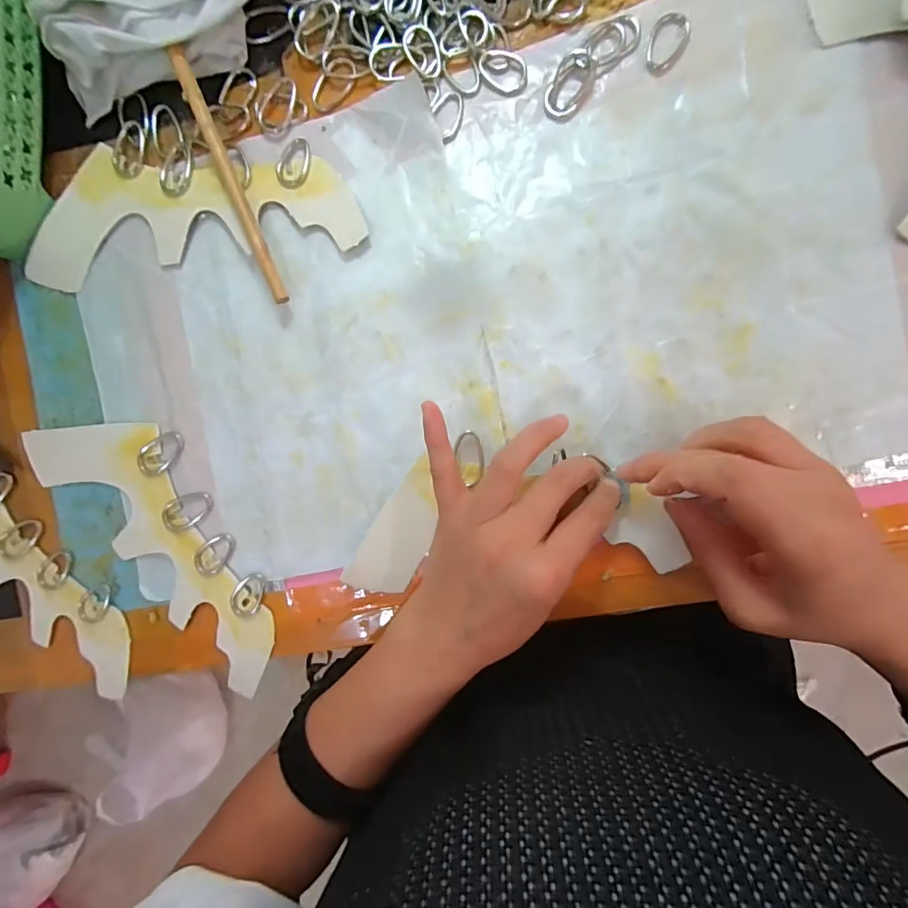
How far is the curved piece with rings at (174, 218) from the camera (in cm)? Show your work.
Edges: (25, 260), (361, 209)
Real size ≈ 21.2 cm
Apparent size = √((361 − 25)² + (260 − 209)²) = 340 px
Focal length ≈ 480 px
Distance = focal length × real size / apparent size = 480 × 21.2 / 340 = 29.9 cm
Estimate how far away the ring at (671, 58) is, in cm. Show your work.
Edges: (680, 12), (652, 75)
Real size ≈ 3.7 cm
Apparent size = √((680 − 652)² + (75 − 12)²) = 69 px
Distance = focal length × real size / apparent size = 480 × 3.7 / 69 = 25.7 cm
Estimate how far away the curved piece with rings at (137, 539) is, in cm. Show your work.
Edges: (22, 433), (257, 687)
Real size ≈ 22.6 cm
Apparent size = √((257 − 22)² + (687 − 433)²) = 346 px
Distance = focal length × real size / apparent size = 480 × 22.6 / 346 = 31.4 cm
